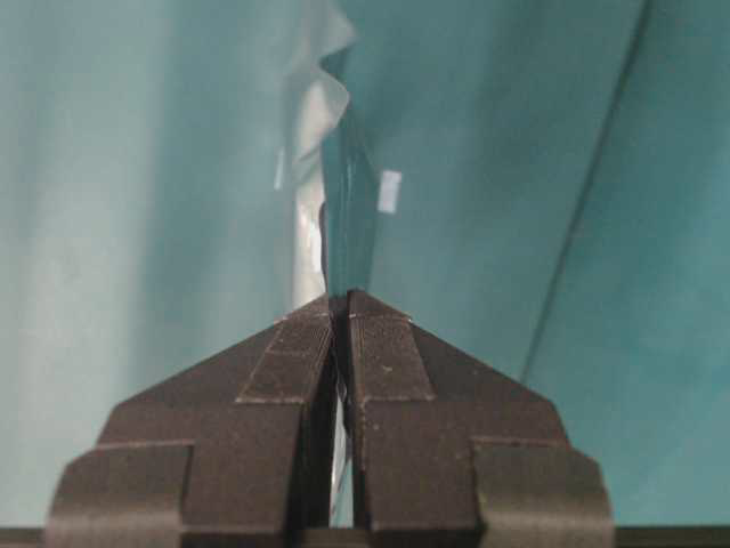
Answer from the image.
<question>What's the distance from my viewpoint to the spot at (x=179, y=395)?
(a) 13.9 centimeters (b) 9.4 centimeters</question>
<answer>(b)</answer>
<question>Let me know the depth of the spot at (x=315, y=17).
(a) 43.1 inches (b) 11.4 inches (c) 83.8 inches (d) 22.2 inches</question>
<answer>(b)</answer>
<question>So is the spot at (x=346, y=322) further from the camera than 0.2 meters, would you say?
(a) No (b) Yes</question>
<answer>(a)</answer>
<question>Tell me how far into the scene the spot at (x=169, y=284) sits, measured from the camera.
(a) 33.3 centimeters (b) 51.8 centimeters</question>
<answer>(a)</answer>
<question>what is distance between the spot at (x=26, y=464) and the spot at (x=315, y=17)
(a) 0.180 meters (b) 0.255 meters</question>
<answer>(b)</answer>
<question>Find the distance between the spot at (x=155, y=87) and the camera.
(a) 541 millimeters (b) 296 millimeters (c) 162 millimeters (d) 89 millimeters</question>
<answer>(b)</answer>
